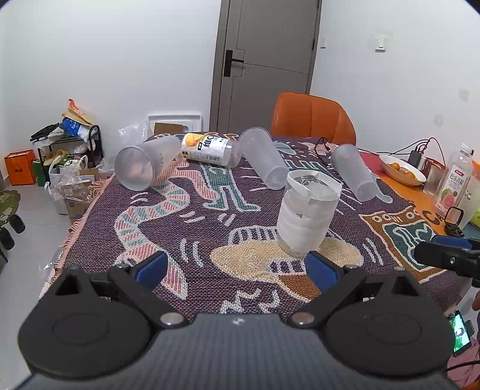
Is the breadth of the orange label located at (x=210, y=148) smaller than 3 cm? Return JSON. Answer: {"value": false}
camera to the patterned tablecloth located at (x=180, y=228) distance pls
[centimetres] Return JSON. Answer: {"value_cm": 31.2}
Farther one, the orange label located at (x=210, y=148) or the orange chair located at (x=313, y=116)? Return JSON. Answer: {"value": "orange chair"}
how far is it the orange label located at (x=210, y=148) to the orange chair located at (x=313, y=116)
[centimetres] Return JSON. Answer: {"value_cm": 76.7}
